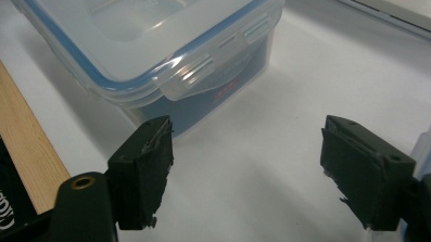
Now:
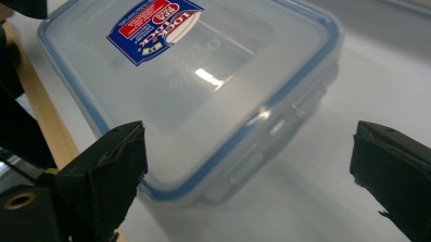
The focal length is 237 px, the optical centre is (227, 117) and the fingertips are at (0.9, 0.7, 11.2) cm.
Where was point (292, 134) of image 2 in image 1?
[242, 79]
